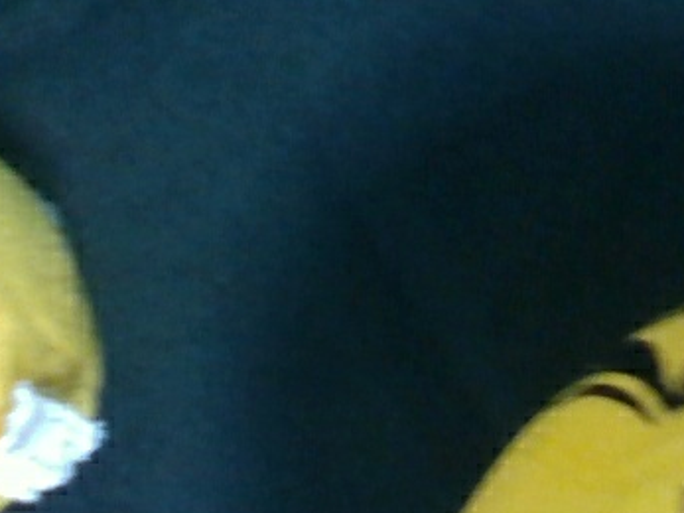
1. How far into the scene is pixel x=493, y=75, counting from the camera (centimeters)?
22.9
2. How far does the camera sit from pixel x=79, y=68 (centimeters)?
23.3
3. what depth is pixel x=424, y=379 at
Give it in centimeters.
22.8
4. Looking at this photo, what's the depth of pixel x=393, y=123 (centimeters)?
23.0
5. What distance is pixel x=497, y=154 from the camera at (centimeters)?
22.9
